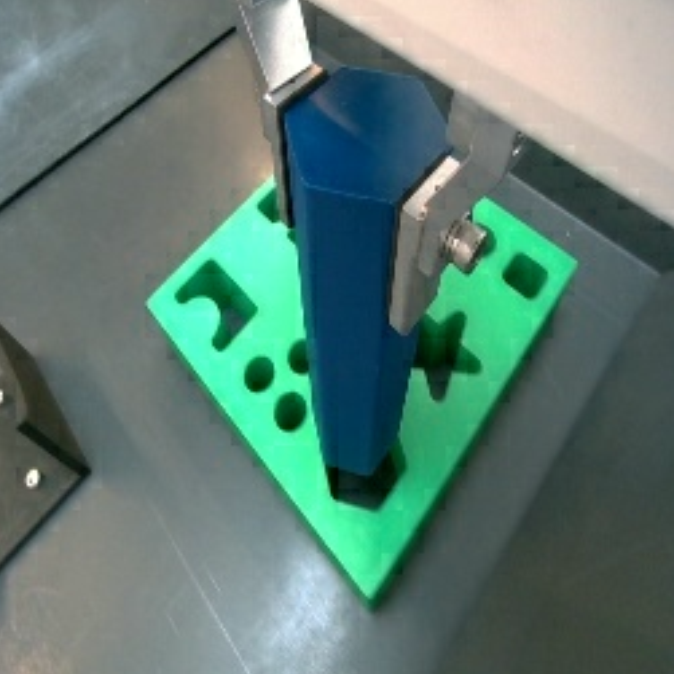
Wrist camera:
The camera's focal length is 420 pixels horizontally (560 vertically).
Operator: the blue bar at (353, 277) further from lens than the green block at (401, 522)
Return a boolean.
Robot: False
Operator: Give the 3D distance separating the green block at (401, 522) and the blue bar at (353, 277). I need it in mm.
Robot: About 153 millimetres
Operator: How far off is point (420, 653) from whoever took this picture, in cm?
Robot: About 26.0 centimetres
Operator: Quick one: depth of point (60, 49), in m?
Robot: About 0.481 metres
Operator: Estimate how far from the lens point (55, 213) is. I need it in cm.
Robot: About 45.3 centimetres
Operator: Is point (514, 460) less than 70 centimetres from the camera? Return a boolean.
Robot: True
